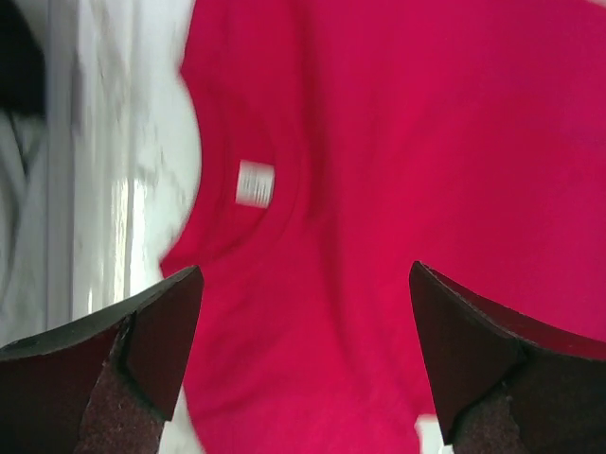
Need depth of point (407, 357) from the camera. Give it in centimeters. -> 36.0 centimeters
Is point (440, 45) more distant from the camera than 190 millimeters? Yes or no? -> Yes
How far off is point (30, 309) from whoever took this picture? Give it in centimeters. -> 23.4 centimeters
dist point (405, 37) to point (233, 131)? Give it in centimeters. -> 17.3 centimeters
